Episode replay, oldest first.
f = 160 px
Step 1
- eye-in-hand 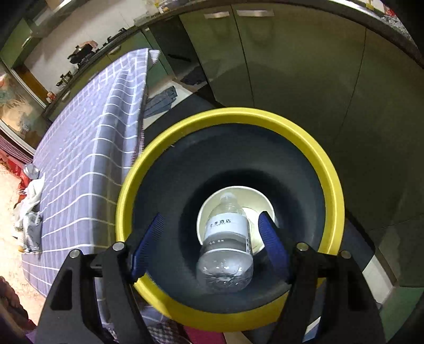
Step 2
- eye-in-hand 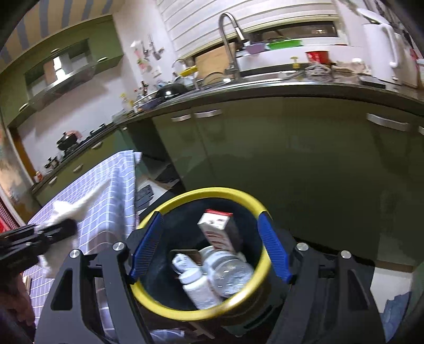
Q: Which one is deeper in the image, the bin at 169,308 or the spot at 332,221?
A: spot at 332,221
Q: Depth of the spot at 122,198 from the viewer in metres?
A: 0.349
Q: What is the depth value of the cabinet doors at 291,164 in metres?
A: 0.490
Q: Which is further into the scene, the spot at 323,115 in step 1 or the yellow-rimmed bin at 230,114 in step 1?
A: spot at 323,115 in step 1
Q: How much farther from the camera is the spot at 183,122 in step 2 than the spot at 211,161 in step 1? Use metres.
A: 0.517
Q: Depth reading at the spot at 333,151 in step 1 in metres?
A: 0.439
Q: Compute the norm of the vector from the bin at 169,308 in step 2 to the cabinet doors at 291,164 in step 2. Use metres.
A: 0.511
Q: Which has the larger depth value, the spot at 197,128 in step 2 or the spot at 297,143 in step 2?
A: spot at 197,128 in step 2
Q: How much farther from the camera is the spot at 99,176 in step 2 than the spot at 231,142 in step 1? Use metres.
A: 0.239
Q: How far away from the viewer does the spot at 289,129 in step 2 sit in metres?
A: 0.423
